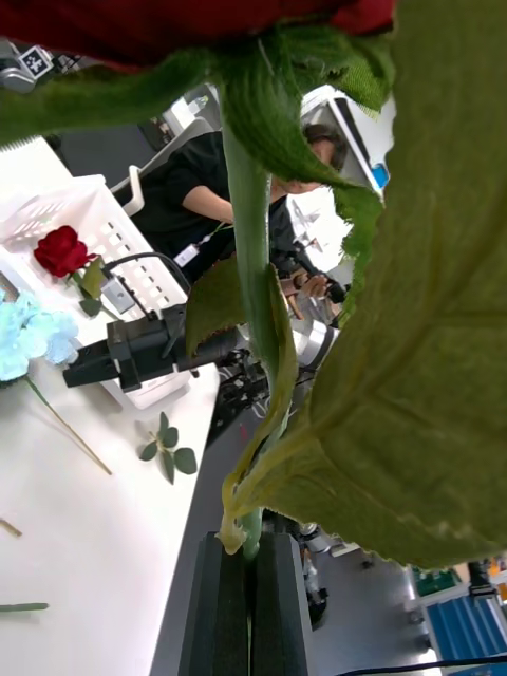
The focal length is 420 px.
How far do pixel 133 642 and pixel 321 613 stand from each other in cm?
205.8

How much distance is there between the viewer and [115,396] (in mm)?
628

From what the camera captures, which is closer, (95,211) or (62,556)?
(62,556)

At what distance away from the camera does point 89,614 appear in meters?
0.45

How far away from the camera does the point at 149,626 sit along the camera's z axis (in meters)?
0.50

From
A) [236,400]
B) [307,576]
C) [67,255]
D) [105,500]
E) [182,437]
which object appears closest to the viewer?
[105,500]

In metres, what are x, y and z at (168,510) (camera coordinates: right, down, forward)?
(-0.128, 0.268, 0.640)

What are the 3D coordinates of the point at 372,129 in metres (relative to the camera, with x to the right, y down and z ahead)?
(1.465, -2.531, 4.976)

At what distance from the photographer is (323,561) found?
286.2cm

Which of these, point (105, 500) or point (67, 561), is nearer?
point (67, 561)

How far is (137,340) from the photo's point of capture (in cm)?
49.1

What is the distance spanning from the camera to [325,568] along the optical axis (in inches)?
111.82

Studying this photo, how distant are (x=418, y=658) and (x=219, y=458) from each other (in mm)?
2977

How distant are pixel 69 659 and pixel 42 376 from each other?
1.054 ft

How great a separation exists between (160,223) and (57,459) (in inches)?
36.30

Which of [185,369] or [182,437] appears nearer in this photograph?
[185,369]

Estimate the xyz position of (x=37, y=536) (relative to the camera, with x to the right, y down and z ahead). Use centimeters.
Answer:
(-22.8, 21.2, 43.7)

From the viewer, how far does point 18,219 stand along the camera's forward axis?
0.57m

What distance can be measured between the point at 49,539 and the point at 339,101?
213.60 inches

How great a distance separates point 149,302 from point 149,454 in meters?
0.32

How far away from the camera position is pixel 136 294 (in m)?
0.84

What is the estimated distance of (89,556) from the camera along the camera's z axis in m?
0.48

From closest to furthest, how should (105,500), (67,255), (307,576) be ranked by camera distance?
1. (105,500)
2. (67,255)
3. (307,576)
